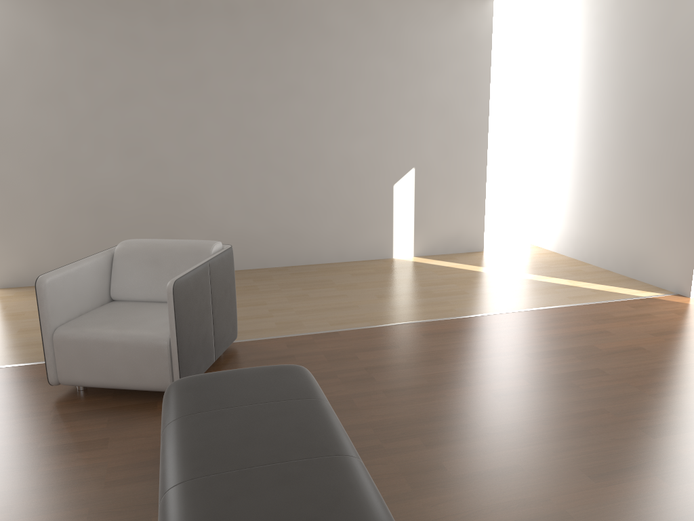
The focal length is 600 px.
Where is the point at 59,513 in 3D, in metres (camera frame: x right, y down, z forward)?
(-1.08, 0.95, 2.25)

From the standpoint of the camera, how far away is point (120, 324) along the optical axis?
317cm

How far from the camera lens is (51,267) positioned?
5.42 meters

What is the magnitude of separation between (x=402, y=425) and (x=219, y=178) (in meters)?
3.51

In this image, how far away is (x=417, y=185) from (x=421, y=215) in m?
0.32

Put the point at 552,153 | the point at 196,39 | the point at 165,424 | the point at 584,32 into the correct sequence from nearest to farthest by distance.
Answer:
the point at 165,424
the point at 196,39
the point at 584,32
the point at 552,153

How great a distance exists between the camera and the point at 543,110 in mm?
6527

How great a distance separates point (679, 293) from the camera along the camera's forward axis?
16.1 feet

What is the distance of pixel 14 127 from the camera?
201 inches

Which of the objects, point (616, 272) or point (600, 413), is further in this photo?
point (616, 272)

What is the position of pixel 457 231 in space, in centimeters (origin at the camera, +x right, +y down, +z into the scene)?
(118, -31, 646)

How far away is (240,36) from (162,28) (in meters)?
0.67

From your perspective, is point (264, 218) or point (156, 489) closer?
point (156, 489)

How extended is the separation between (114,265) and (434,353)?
2039mm

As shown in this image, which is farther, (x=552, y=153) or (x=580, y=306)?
(x=552, y=153)

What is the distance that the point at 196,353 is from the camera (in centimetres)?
323

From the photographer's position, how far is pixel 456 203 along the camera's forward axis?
20.9 ft

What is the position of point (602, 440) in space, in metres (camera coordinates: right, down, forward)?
(1.15, 0.81, 2.71)

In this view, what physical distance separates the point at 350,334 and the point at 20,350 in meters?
2.14

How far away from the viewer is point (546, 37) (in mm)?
6376

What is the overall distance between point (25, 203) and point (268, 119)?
2270 mm

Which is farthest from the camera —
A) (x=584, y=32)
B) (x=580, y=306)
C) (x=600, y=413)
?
(x=584, y=32)

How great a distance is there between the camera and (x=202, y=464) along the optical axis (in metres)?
1.94
